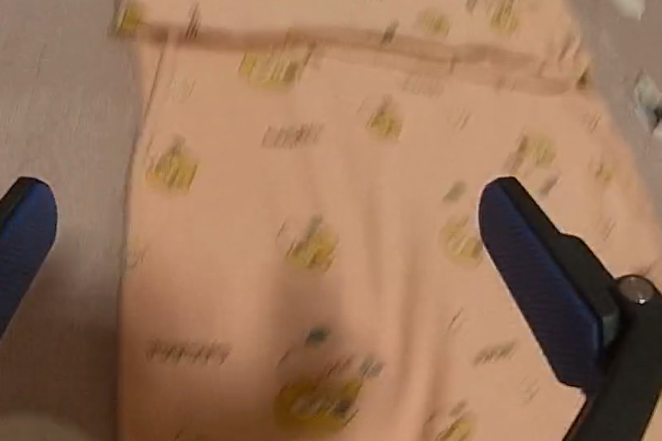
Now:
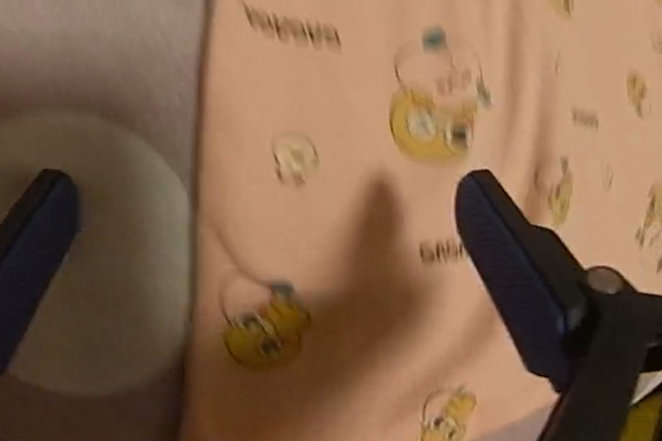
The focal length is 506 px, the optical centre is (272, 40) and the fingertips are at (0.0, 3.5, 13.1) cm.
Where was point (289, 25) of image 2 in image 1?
[181, 350]
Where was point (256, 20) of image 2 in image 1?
[154, 352]
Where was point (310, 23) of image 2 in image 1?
[200, 344]
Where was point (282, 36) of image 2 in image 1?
[175, 359]
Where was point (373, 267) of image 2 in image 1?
out of view
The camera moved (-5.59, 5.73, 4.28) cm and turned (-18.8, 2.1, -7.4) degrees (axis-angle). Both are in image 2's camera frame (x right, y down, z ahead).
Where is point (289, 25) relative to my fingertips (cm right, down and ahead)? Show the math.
In image 1: (181, 350)
Lens distortion: too large to triangulate
Depth ≈ 14.5 cm
Right of the camera = (x - centre x) * depth / focal length = (289 - 272) * 14.5 / 506 = 0.5 cm
Down from the camera = (y - centre y) * depth / focal length = (25 - 40) * 14.5 / 506 = -0.4 cm
From the fingertips = (right, down, depth) - fingertips = (0.5, -0.4, 14.5) - (0.0, 3.5, 13.1) = (0.5, -3.9, 1.4) cm
Is that point where the fingertips would close? no
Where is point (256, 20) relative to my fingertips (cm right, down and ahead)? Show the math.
In image 1: (154, 352)
Lens distortion: too large to triangulate
Depth ≈ 14.1 cm
Right of the camera = (x - centre x) * depth / focal length = (256 - 272) * 14.1 / 506 = -0.4 cm
Down from the camera = (y - centre y) * depth / focal length = (20 - 40) * 14.1 / 506 = -0.6 cm
From the fingertips = (right, down, depth) - fingertips = (-0.4, -0.6, 14.1) - (0.0, 3.5, 13.1) = (-0.4, -4.1, 1.0) cm
Is that point where the fingertips would close? no
